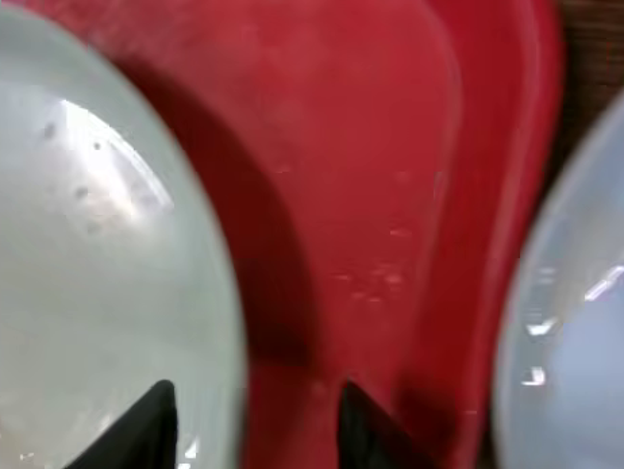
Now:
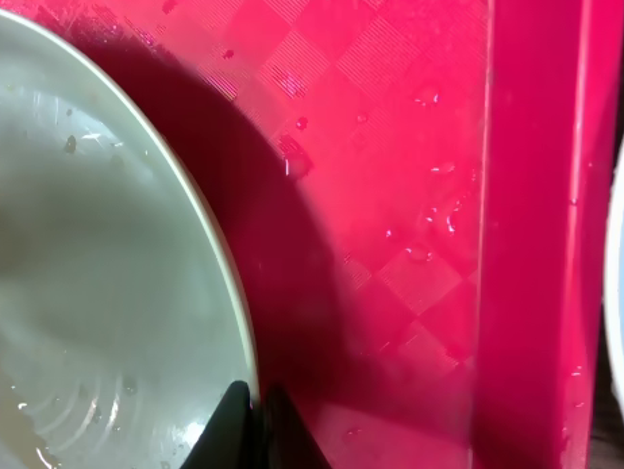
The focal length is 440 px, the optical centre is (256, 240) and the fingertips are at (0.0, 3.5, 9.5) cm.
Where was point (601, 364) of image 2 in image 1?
[487, 400]
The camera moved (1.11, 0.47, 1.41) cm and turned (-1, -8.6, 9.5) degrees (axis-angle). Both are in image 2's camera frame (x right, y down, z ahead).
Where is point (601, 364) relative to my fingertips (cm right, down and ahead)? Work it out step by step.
Match in image 1: (487, 400)
Lens distortion: small
Without the rotation = (487, 400) rotated by (1, 8.6, -9.5) degrees = (603, 357)
Disparity in y = 357 - 364 = -7 px, too small to triangulate
Estimated depth ≈ 7.7 cm
Right of the camera = (x - centre x) × depth / focal length = (601 - 256) × 7.7 / 440 = 6.0 cm
Down from the camera = (y - centre y) × depth / focal length = (364 - 240) × 7.7 / 440 = 2.2 cm
From the fingertips = (right, down, depth) - fingertips = (6.0, 2.2, 7.7) - (0.0, 3.5, 9.5) = (6.0, -1.3, -1.8) cm
Is that point where the fingertips would close? no
